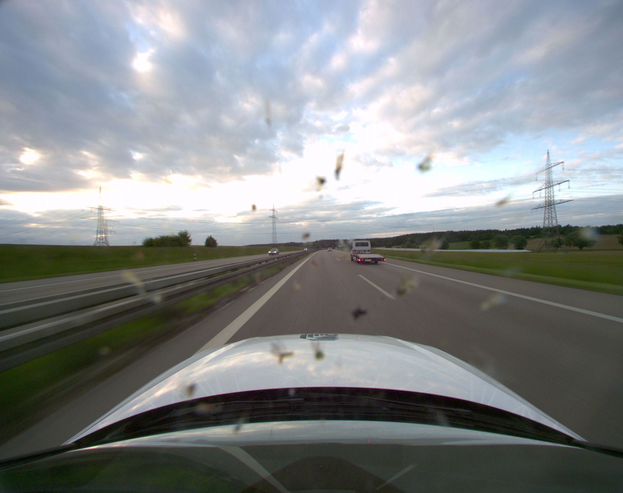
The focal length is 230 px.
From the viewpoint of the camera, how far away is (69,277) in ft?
52.7

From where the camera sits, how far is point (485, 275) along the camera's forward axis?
1175cm

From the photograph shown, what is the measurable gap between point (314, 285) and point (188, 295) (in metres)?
4.84

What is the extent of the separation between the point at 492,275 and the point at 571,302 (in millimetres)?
5916

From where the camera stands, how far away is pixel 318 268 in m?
16.9

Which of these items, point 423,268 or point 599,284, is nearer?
point 599,284

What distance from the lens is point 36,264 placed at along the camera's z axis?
1836cm

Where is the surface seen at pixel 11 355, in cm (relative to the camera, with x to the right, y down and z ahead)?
(-305, 109, 234)

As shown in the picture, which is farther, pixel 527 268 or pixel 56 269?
pixel 56 269

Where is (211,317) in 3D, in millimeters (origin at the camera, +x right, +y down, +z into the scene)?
(-2315, 1567, 5152)

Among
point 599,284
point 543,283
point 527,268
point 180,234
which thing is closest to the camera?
point 599,284

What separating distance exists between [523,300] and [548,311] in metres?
1.17

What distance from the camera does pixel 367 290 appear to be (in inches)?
318

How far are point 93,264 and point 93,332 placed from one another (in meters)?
27.1

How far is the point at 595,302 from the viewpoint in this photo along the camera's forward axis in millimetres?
6142

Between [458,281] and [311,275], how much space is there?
22.4 feet

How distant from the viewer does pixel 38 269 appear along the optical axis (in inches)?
702

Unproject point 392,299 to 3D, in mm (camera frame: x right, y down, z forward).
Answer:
(2159, 1520, 6569)

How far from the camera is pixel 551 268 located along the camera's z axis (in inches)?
452

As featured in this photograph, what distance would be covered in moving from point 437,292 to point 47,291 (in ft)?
55.2

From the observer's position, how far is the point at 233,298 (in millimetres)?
7031

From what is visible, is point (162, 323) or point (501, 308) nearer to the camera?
point (162, 323)

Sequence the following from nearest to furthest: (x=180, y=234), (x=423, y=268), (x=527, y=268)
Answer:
(x=527, y=268)
(x=423, y=268)
(x=180, y=234)
